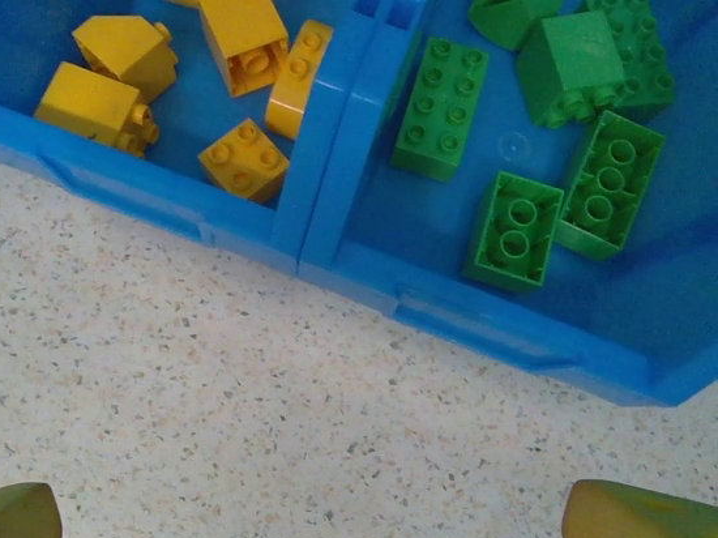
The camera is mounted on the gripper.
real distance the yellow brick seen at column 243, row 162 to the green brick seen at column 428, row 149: 88 mm
